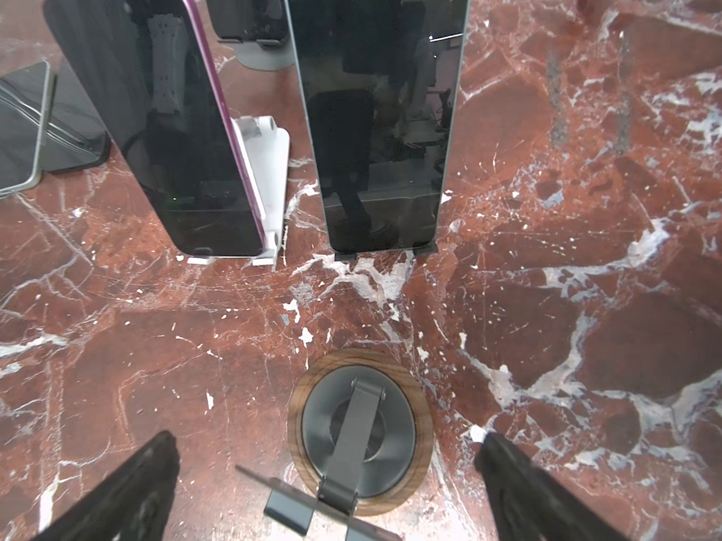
1. distance camera the bare round stand @ <364, 435>
A rough figure will do. Tell me briefly.
The camera is 0.17 m from the bare round stand @ <364, 435>.
2. Please verify whether the lens is less than 0.2 m from the purple-edged phone @ <155, 122>. Return a boolean.
true
3. Need the farther of the dark phone @ <375, 117> and the spot at <160, 334> from the camera. Tell me briefly.
That's the spot at <160, 334>.
4. For the white stand @ <273, 163> and the black stand @ <344, 257>, which is farther from the camera? Tell me briefly.
The white stand sits farther back.
5. In the actual world, the dark phone @ <375, 117> is how far from the purple-edged phone @ <155, 122>? A rough figure will do. Tell me briefly.
Looks like 0.12 m.
6. How far away from the viewer does the spot at <530, 285> sit? A rough figure will do. Tell me briefly.
Estimated at 0.22 m.
